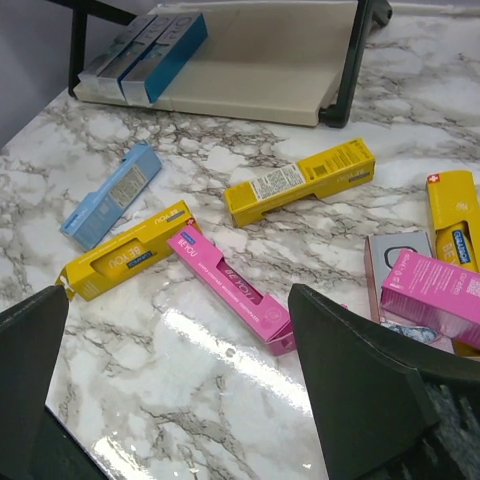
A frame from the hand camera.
is the pink carton located at (459,302) down or up from the light blue carton located at (101,209) in the frame
Return JSON.
=> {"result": "down"}
Looking at the picture, would you say the pink carton located at (459,302) is left or right of the yellow carton located at (343,167)? Return JSON.
=> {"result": "right"}
Should the gripper translate right or left in the image frame to increase separation from the light blue carton located at (101,209)? Return JSON.
=> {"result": "right"}
With the pink carton located at (459,302) as the reference, is the yellow carton located at (343,167) down or up on screen? Return JSON.
=> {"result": "up"}
Does sliding the light blue carton located at (101,209) across to the pink carton located at (459,302) bring it closer to the camera or take it farther from the camera? Return JSON.
=> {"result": "closer"}
